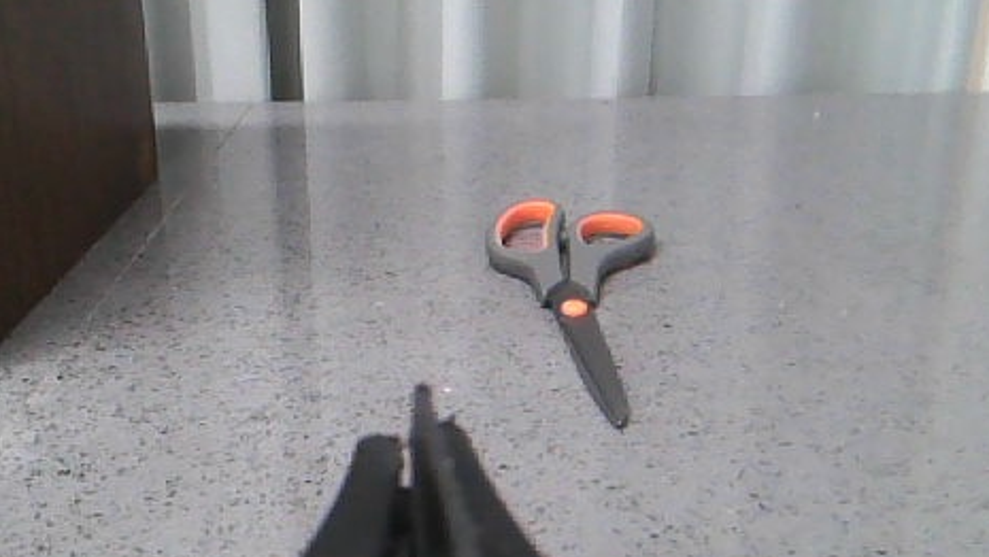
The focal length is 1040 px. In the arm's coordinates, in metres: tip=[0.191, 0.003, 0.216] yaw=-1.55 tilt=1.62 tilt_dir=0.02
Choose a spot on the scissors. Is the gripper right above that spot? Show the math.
Scissors: at (562, 260)
Where the gripper would land: below the image
Gap right in the image ~ 0.061 m
Gap up in the image ~ 0.341 m
Image right, in the arm's axes = (cos(yaw), sin(yaw)) = (cos(-1.55), sin(-1.55)) = (0.021, -1.000)
Image up, in the arm's axes = (-sin(yaw), cos(yaw)) = (1.000, 0.021)
Move = gap right * image right + gap up * image up = 0.061 * (0.021, -1.000) + 0.341 * (1.000, 0.021) = (0.342, -0.054) m
Goal = tip + move = (0.191, 0.003) + (0.342, -0.054) = (0.533, -0.051) m
Distance to move = sqrt(0.342**2 + (-0.054)**2) = 0.346 m
Lined up (within 0.02 m)? 0.346 >= 0.02, so no
